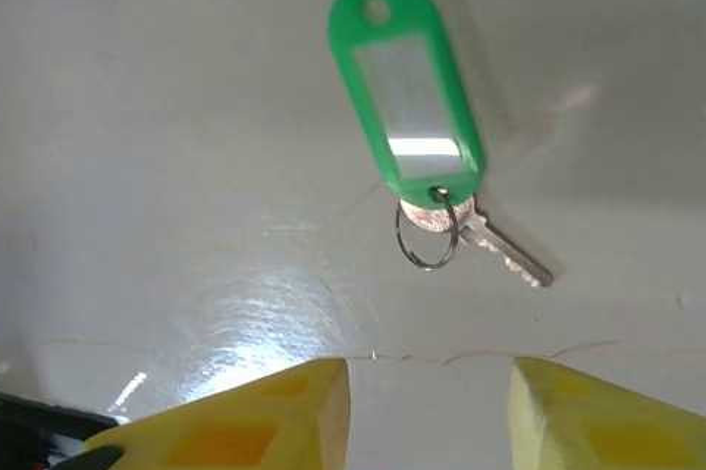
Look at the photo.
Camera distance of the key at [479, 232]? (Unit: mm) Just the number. 127
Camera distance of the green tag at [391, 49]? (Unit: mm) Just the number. 107
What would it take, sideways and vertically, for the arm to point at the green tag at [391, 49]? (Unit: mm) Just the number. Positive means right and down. -8, -46
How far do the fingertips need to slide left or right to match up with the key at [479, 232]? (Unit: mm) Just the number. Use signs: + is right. +11
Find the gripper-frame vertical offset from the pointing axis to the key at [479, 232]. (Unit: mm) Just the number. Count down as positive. -5
